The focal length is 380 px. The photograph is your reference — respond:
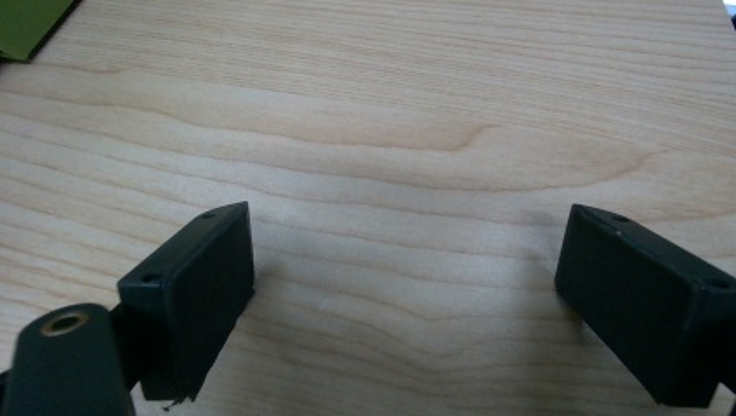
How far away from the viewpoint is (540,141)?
12.2 cm

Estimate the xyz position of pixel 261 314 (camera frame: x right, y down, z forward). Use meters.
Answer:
(-0.027, 0.027, 0.097)

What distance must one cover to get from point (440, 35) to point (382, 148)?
0.059 metres

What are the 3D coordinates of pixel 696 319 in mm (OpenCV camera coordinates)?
(51, 17, 58)

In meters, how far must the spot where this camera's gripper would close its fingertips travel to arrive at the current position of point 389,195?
0.013

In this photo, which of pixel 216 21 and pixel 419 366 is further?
pixel 216 21

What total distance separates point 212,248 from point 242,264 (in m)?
0.013

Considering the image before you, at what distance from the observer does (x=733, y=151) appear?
0.393 feet

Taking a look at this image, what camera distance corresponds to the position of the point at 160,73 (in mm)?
138

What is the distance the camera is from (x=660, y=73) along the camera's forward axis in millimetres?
136

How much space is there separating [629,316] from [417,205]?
58 millimetres

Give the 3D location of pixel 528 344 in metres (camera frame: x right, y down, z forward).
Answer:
(0.040, 0.034, 0.093)

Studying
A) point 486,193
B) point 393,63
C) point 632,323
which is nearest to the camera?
point 632,323

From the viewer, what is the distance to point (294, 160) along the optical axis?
0.391ft

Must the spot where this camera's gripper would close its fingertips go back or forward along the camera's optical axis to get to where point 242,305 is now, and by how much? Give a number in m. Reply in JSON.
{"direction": "back", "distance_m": 0.022}

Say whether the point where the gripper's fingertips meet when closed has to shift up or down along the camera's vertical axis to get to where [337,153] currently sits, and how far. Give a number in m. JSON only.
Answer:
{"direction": "up", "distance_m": 0.026}

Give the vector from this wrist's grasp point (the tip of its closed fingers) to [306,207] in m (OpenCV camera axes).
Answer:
(-0.027, -0.009, -0.001)

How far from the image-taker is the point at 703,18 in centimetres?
15.0

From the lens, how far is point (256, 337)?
0.309 ft

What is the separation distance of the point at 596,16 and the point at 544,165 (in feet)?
0.268

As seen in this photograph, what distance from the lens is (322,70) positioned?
0.138m

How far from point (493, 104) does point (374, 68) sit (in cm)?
4.5

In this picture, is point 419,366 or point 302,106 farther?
point 302,106

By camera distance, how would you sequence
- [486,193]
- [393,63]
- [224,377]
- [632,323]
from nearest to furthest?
[632,323] < [224,377] < [486,193] < [393,63]

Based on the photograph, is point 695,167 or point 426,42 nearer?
point 695,167

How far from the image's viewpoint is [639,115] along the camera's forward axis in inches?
5.00

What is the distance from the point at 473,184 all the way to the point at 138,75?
126 millimetres
